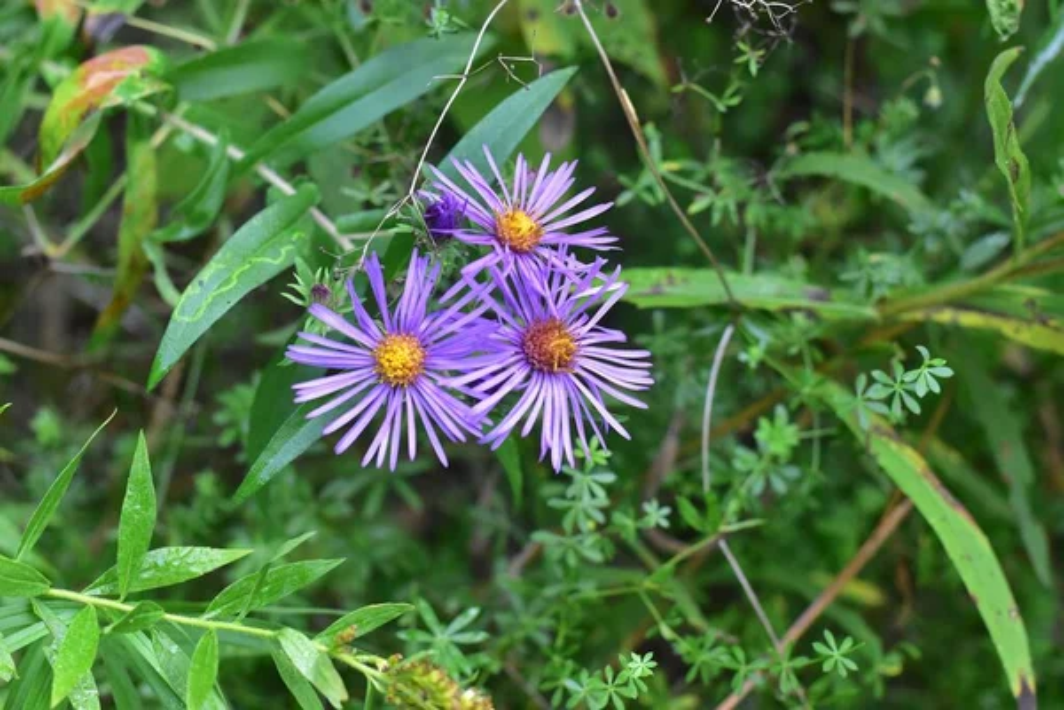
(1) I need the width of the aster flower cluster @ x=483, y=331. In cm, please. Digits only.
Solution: 6.3
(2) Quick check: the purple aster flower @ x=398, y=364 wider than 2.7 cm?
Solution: Yes.
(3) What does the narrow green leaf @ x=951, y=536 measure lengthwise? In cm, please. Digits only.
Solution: 8.8
